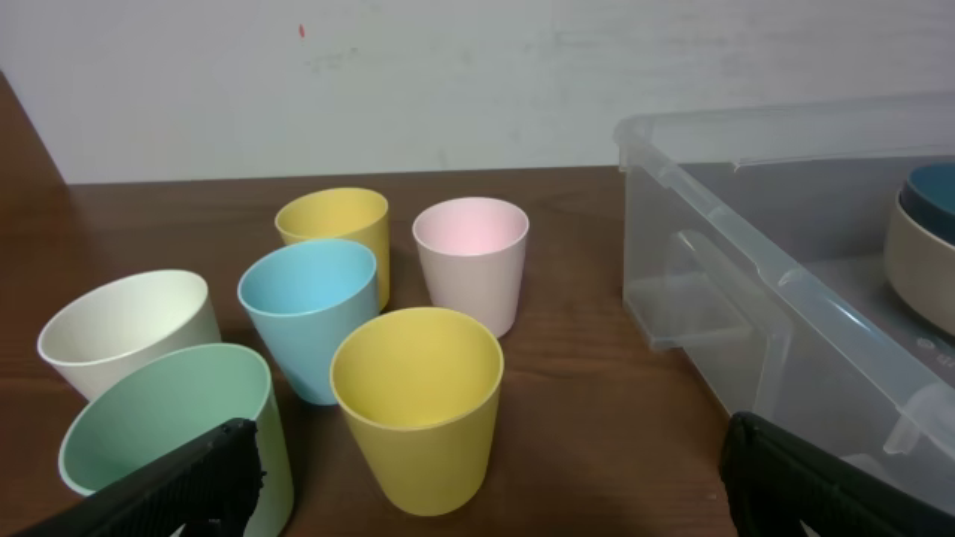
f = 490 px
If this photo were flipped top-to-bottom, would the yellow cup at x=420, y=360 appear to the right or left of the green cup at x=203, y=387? Right.
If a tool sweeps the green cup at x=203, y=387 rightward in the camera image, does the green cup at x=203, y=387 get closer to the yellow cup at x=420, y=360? Yes.
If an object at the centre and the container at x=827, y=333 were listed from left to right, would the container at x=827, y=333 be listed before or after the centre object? After.
